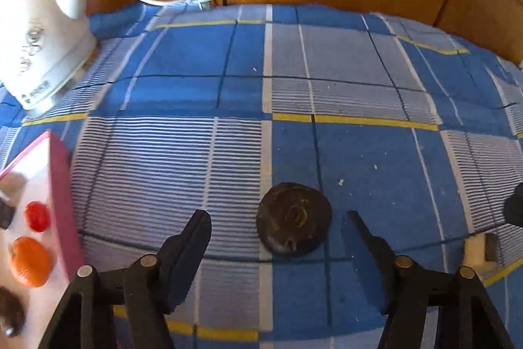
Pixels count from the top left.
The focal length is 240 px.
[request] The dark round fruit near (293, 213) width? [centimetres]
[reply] 4.1 centimetres
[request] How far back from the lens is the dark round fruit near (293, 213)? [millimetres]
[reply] 124 millimetres
